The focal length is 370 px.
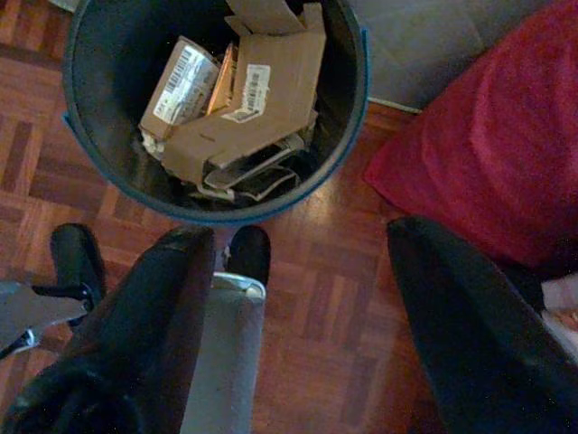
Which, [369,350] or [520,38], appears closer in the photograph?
[520,38]

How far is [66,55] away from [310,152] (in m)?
0.28

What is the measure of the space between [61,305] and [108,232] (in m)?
0.14

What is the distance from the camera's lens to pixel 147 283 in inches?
2.63

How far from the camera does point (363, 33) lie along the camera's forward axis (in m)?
0.39

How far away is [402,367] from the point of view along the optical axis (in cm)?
64.8

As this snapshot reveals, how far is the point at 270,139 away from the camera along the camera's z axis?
0.41m

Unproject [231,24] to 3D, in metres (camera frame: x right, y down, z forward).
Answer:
(-0.078, -0.252, 0.488)

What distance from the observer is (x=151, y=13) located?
43.8 centimetres

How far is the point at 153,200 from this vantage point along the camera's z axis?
0.38 meters

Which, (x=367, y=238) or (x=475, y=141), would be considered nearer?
(x=475, y=141)

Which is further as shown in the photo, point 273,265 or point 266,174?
point 273,265

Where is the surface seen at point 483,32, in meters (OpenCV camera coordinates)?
(0.217, -0.202, 0.406)

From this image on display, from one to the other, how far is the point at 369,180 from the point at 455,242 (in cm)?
57.1

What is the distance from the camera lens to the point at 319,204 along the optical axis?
0.64m

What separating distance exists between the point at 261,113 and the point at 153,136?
0.473ft

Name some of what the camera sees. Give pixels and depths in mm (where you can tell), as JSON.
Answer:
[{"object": "red cushion", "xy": [487, 136], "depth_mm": 345}, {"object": "bin", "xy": [135, 174]}]

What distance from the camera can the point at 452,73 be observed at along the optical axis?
1.620 ft
